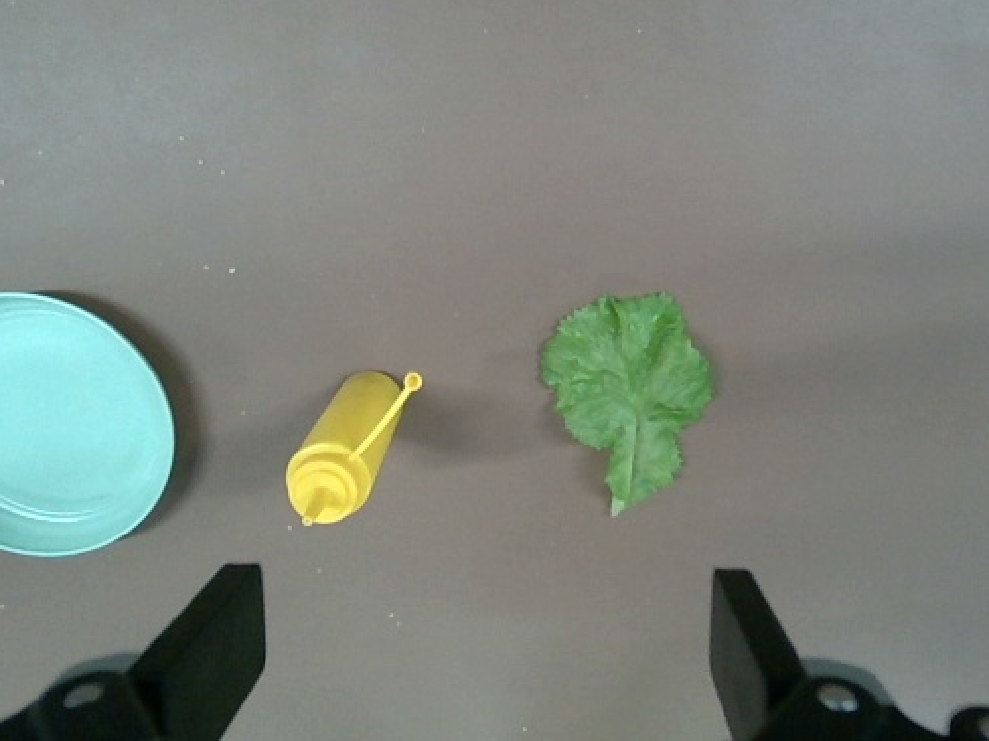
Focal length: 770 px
Suppose something hits the crinkled green lettuce leaf on the side opposite the yellow squeeze bottle seen at (332, 471). Does the crinkled green lettuce leaf move left or right in the image?
left
If I nudge the crinkled green lettuce leaf away from the yellow squeeze bottle seen at (332, 471), which way does it travel in the photo, right or left?
right
Which way should a virtual pan shift the view, left or right, so that the mint-green plate seen at (42, 441) drifts toward the edge?
right
